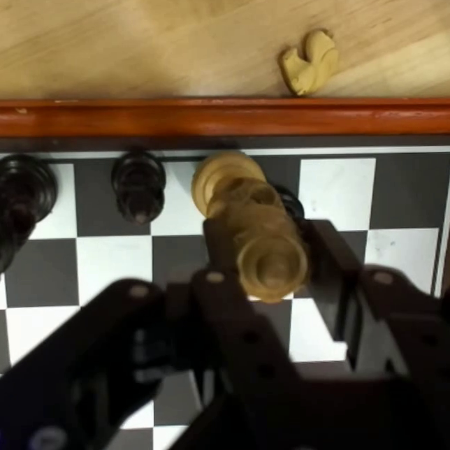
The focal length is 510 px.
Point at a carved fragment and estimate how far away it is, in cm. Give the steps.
Location: (311, 62)
Edges: (285, 82), (335, 46)
Size in the image = √((335 − 285)² + (82 − 46)²) = 62 px
True size ≈ 3.1 cm
Depth = focal length × true size ÷ size in the image = 510 × 3.1 ÷ 62 = 25.5 cm
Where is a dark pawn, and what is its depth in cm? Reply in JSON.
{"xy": [138, 187], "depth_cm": 21.5}
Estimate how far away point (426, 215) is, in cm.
28.2
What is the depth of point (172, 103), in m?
0.263
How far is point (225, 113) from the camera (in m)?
0.265
